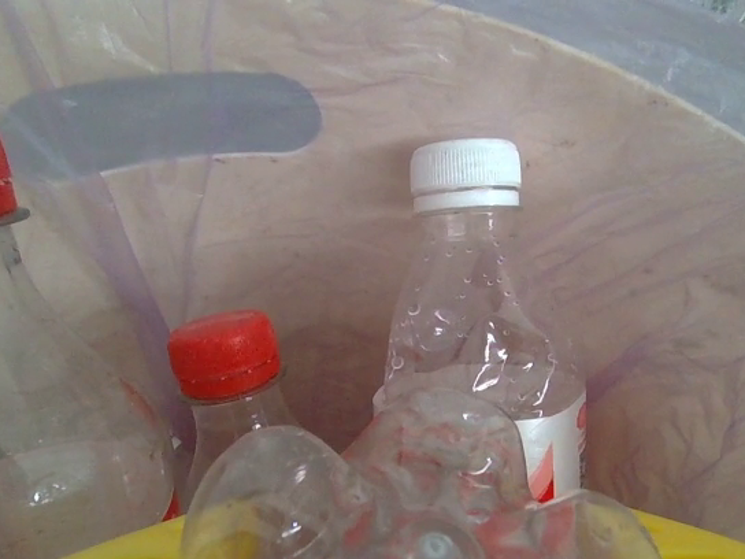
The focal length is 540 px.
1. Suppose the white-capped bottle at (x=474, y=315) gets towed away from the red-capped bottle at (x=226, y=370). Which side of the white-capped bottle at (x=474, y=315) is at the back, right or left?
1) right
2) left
2) left
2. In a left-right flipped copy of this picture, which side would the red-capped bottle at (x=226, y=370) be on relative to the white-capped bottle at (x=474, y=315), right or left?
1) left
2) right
2) right
